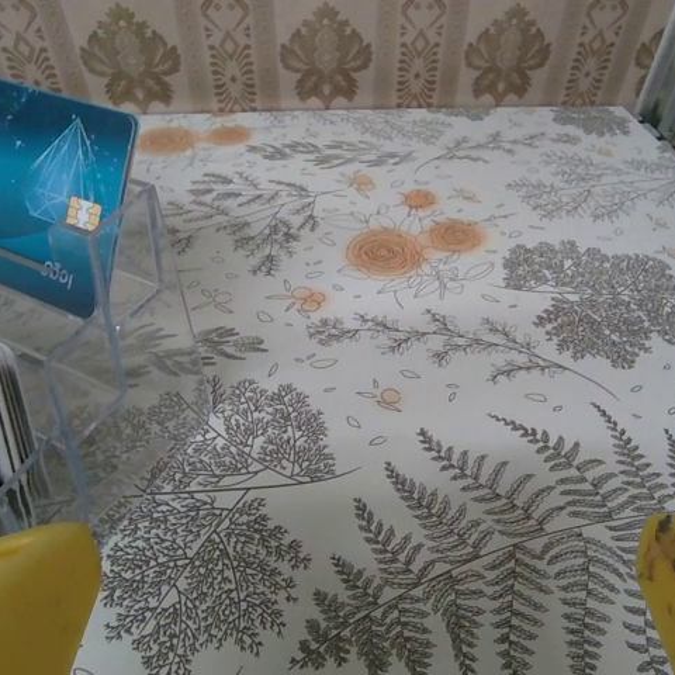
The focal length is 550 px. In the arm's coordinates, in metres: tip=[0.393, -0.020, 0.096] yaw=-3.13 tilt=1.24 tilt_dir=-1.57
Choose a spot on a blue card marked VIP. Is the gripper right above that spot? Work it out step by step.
Blue card marked VIP: pixel (13, 161)
Going straight down, the gripper lands: below the image
Error right in the image ≈ -0.096 m
Error up in the image ≈ 0.100 m
Image right, in the arm's axes = (cos(yaw), sin(yaw)) = (cos(-3.13), sin(-3.13)) = (-1.000, -0.012)
Image up, in the arm's axes = (-sin(yaw), cos(yaw)) = (0.012, -1.000)
Move = error right · image right + error up · image up = -0.096 · (-1.000, -0.012) + 0.100 · (0.012, -1.000) = (0.097, -0.099) m
New position = tip + move = (0.393, -0.020) + (0.097, -0.099) = (0.490, -0.119) m
Length of the move = √(0.097² + (-0.099)²) = 0.139 m
Lined up (within 0.02 m)? 0.139 ≥ 0.02, so no
